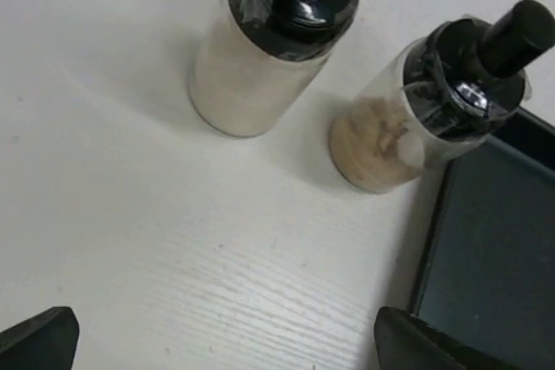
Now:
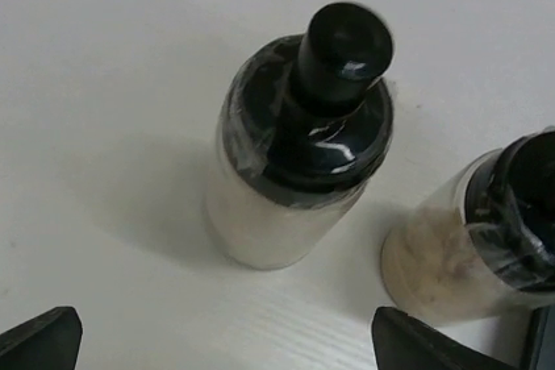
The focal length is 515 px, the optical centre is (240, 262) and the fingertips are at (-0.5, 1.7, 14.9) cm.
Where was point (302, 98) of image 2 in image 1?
out of view
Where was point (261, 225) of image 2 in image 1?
[247, 83]
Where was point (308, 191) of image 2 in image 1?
[297, 40]
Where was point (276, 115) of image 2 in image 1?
out of view
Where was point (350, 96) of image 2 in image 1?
out of view
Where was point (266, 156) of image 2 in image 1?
[270, 7]
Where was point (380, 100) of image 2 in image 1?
out of view
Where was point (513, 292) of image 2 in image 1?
[434, 140]
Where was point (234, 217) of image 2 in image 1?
[224, 78]
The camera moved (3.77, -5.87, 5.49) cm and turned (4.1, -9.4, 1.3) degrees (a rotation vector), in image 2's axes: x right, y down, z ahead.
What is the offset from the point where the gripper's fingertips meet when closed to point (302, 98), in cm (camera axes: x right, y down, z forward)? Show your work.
Same point in image 1: out of view, so can't triangulate
Estimated depth ≈ 15.3 cm
Right of the camera = (x - centre x) * depth / focal length = (302 - 240) * 15.3 / 515 = 1.8 cm
Down from the camera = (y - centre y) * depth / focal length = (98 - 262) * 15.3 / 515 = -4.9 cm
From the fingertips = (right, down, depth) - fingertips = (1.8, -4.9, 15.3) - (-0.5, 1.7, 14.9) = (2.3, -6.6, 0.4) cm
Between the fingers? no
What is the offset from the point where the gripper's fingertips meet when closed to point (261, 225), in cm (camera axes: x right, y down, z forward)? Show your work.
Same point in image 1: (247, 83)
Lens distortion: small
Corrected for the turn = (247, 83) rotated by (-4.1, 9.4, -1.3) degrees = (328, 120)
Parallax in y = 120 - 225 = -105 px
Pixels from centre = 120 - 262 = -142 px
Depth = (focal length * move down - pixels from centre * move ahead) / parallax = (515 * (-5.87) - (-142) * 5.49) / (-105) = (-3023.05 - (-779.58)) / (-105) = -2243.47 / (-105) = 21.4 cm
Right of the camera = (x - centre x) * depth / focal length = (261 - 240) * 21.4 / 515 = 0.9 cm
Down from the camera = (y - centre y) * depth / focal length = (225 - 262) * 21.4 / 515 = -1.5 cm
From the fingertips = (right, down, depth) - fingertips = (0.9, -1.5, 21.4) - (-0.5, 1.7, 14.9) = (1.4, -3.2, 6.5) cm
Between the fingers? no
